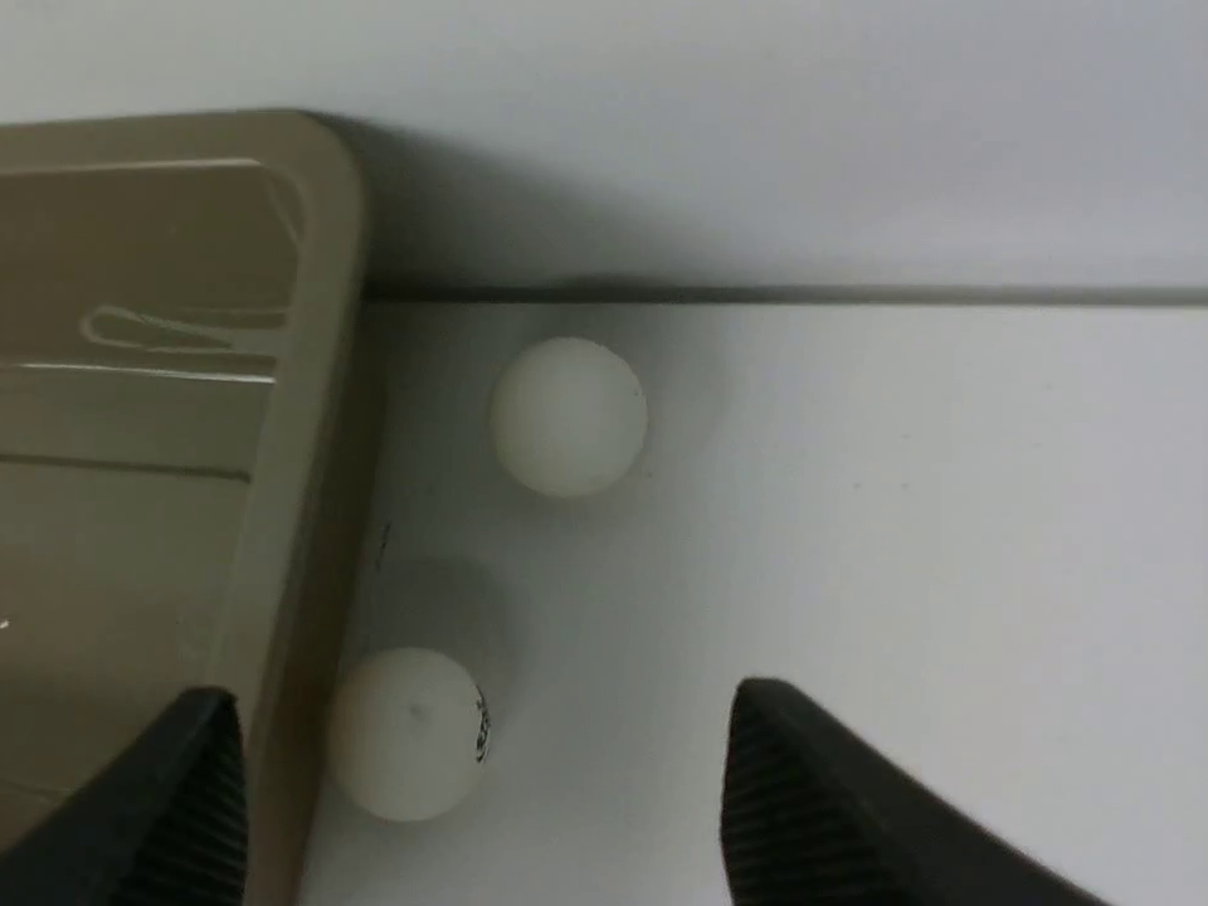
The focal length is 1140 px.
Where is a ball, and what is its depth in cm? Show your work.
Position in the image: (565, 400)
Opposite edges: (568, 337), (568, 496)
Size in the image = 496 - 337 = 159 px
Physical size ≈ 3.8 cm
Distance from the camera = focal length × physical size / size in the image = 1140 × 3.8 / 159 = 27.2 cm
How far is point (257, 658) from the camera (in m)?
0.218
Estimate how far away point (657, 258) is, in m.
0.299
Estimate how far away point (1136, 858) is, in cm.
23.2
